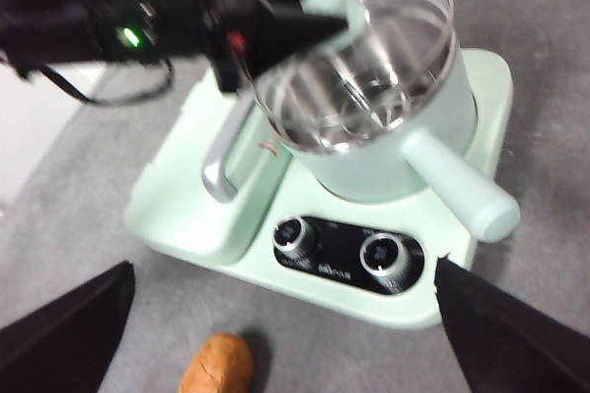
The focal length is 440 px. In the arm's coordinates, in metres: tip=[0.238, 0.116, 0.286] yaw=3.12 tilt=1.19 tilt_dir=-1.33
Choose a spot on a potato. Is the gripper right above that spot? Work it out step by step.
Potato: pixel (216, 379)
Where the gripper would land: below the picture
Offset right in the picture ≈ -0.195 m
Offset up in the picture ≈ 0.057 m
Picture right, in the arm's axes = (cos(yaw), sin(yaw)) = (cos(3.12), sin(3.12)) = (-1.000, 0.022)
Picture up, in the arm's axes = (-sin(yaw), cos(yaw)) = (-0.022, -1.000)
Move = offset right × picture right + offset up × picture up = -0.195 × (-1.000, 0.022) + 0.057 × (-0.022, -1.000) = (0.194, -0.061) m
New position = tip + move = (0.238, 0.116) + (0.194, -0.061) = (0.432, 0.055) m
Distance to move = √(0.194² + (-0.061)²) = 0.203 m
Lined up (within 0.02 m)? 0.203 ≥ 0.02, so no
